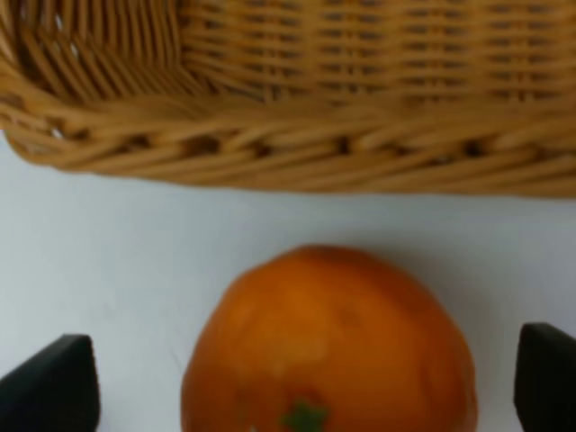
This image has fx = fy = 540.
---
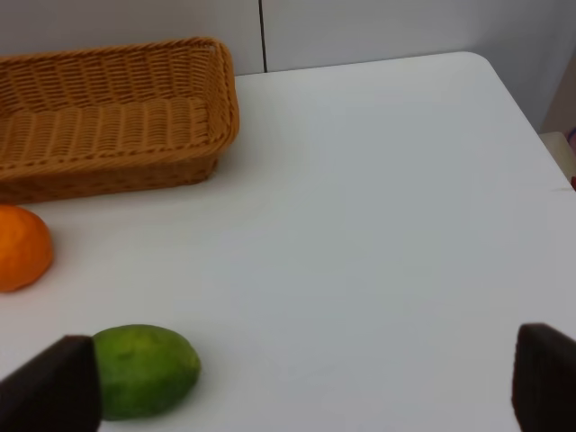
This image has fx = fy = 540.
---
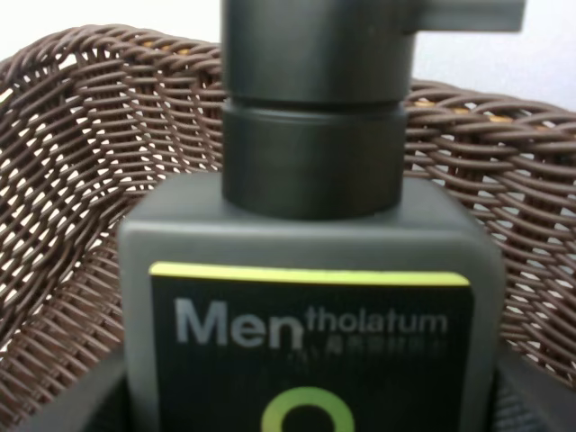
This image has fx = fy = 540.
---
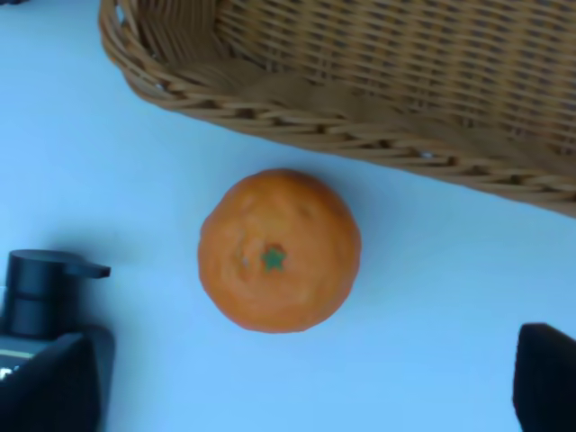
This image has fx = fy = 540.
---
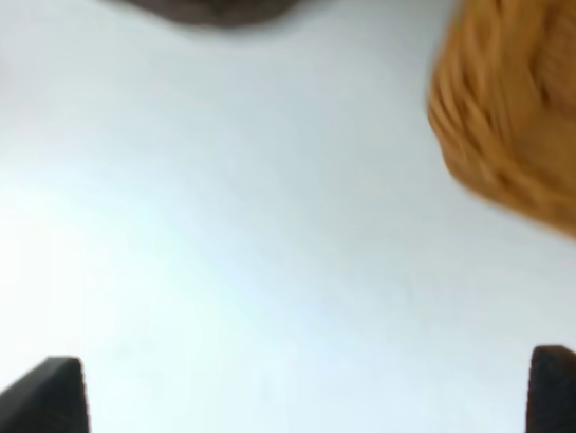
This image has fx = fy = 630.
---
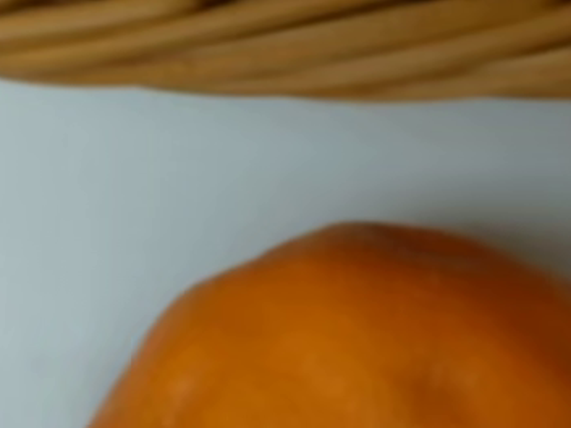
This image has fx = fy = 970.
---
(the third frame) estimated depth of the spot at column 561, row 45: 363 mm
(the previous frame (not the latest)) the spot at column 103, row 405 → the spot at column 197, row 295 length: 64 mm
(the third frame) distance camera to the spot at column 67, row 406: 95 mm
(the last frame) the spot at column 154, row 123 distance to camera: 164 mm
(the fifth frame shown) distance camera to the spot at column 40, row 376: 107 mm
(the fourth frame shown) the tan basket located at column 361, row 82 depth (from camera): 264 mm
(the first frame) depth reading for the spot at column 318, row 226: 185 mm
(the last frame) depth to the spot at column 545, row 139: 152 mm
